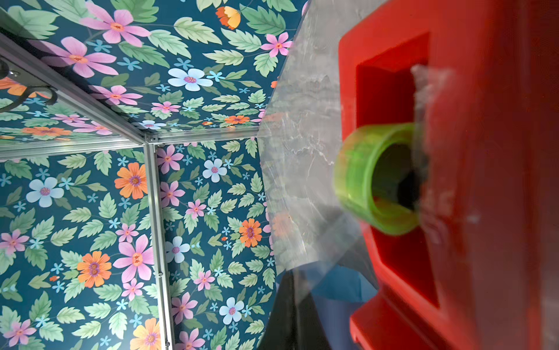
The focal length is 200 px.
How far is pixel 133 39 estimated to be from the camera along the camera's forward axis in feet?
1.00

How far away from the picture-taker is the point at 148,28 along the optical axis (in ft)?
0.95

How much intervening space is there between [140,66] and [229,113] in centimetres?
28.3

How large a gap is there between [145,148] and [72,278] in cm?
43.7

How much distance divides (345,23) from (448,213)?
0.19 meters

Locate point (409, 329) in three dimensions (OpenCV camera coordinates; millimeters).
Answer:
(56, 72, 93)

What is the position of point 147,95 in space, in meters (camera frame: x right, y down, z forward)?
(-0.343, -0.163, 0.458)

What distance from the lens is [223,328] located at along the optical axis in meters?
0.73

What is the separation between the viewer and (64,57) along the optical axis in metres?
0.31

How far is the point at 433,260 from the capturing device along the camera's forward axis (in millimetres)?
63

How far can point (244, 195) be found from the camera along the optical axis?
2.652 ft

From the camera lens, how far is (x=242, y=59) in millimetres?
389

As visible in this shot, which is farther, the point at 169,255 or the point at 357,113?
the point at 169,255

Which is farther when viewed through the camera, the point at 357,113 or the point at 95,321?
the point at 95,321

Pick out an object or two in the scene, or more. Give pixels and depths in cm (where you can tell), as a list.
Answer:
- green roll (362, 181): 6.7 cm
- red tape dispenser (484, 181): 4.7 cm
- clear tape strip (317, 236)

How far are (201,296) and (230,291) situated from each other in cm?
10.2

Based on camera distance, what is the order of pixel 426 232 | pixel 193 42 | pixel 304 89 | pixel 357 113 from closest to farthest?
pixel 426 232 → pixel 357 113 → pixel 304 89 → pixel 193 42

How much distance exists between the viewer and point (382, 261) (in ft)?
0.33
